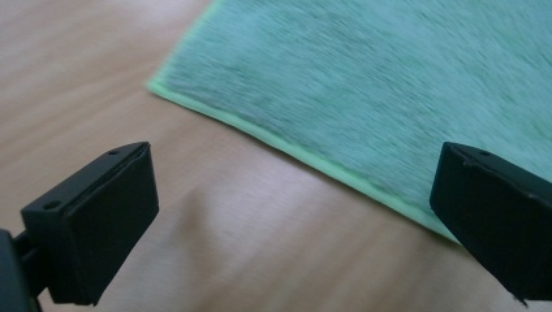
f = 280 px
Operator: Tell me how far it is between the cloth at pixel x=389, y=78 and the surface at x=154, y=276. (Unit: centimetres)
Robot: approximately 13.0 centimetres
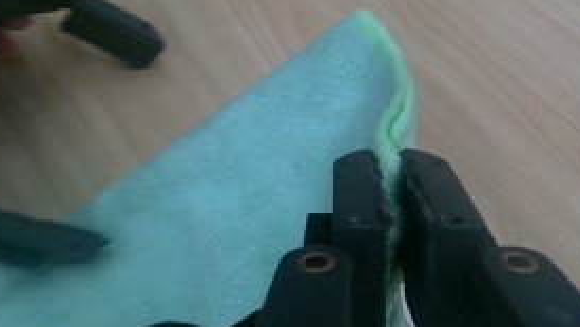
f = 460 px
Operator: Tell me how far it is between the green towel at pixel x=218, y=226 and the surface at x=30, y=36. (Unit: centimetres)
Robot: approximately 15.2 centimetres
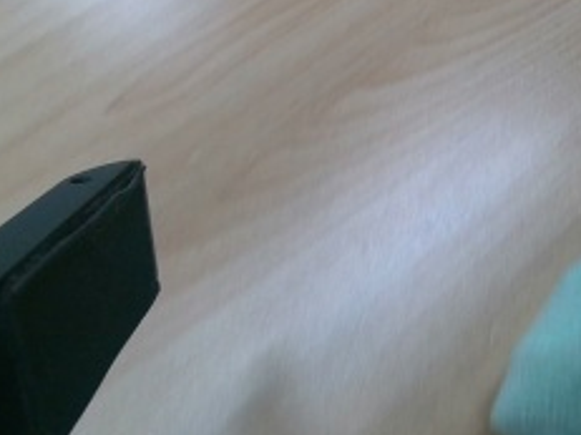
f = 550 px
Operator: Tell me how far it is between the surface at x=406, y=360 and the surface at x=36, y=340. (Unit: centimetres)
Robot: approximately 10.4 centimetres
